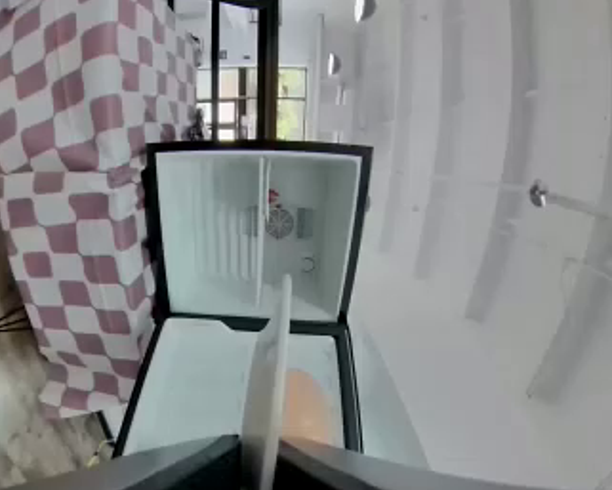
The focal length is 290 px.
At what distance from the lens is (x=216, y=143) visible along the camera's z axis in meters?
0.558

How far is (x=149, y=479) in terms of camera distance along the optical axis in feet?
0.173

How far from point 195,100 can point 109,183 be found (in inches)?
24.51

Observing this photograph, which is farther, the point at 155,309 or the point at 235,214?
the point at 235,214

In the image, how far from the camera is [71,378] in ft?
1.888

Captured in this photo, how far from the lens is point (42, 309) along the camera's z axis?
50.6cm

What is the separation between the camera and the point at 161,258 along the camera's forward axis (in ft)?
2.002

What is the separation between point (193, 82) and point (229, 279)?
695mm

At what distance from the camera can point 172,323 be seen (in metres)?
0.555

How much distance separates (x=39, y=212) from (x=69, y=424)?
1404mm

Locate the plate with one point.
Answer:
(265,386)

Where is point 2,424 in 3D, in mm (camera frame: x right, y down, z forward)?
(-1210, 681, 615)

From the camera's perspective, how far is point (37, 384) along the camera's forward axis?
85.8 cm

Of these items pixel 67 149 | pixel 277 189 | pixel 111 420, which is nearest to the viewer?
pixel 67 149

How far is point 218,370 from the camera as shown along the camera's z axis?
1.744ft

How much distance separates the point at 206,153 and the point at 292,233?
0.351m

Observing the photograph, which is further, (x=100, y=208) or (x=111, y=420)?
(x=111, y=420)

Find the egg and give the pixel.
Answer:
(306, 397)

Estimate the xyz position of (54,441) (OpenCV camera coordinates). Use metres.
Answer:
(-1.261, 0.967, 0.891)
